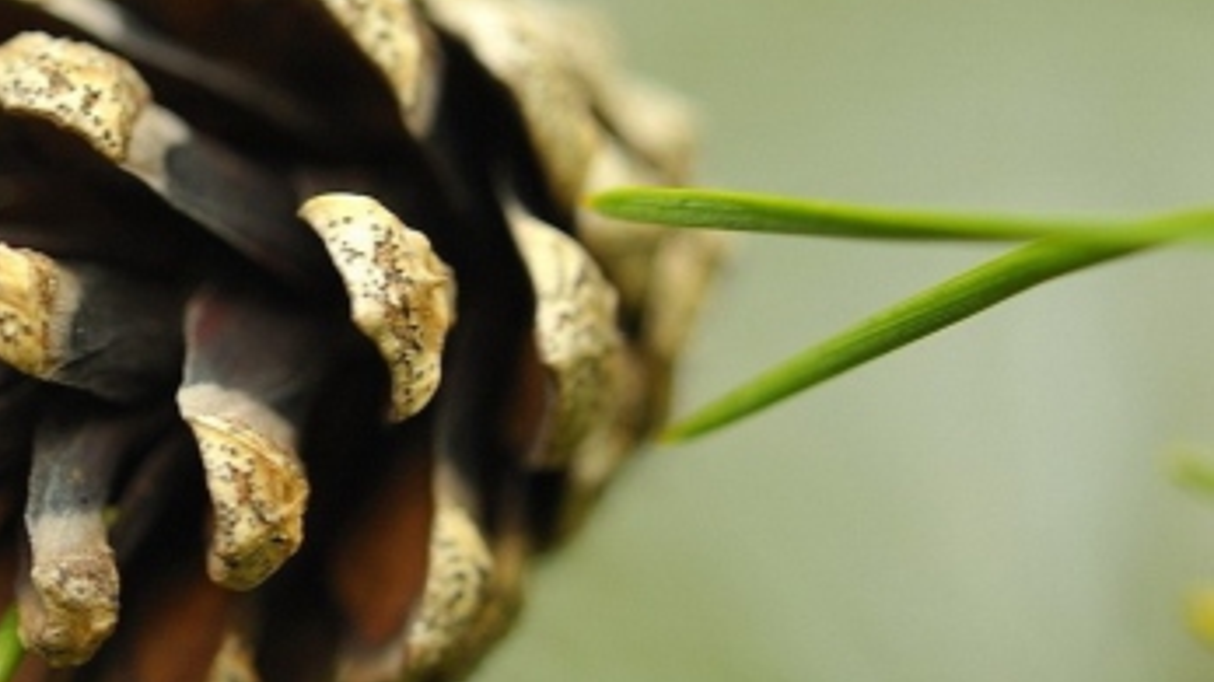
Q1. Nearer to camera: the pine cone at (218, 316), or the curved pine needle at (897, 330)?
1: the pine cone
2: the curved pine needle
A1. 2

